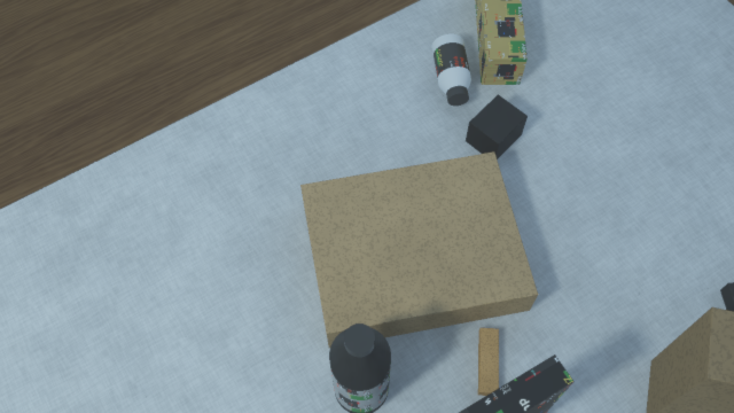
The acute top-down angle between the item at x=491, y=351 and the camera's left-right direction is 86°.
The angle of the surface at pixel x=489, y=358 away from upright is 90°.
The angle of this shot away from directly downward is 27°.
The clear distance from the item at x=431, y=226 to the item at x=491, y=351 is 1.3cm.
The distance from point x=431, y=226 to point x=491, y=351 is 16.4cm.
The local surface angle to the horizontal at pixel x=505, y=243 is 0°.
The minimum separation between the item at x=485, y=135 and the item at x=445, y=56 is 3.3cm.
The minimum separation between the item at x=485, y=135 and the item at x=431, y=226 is 1.8cm.
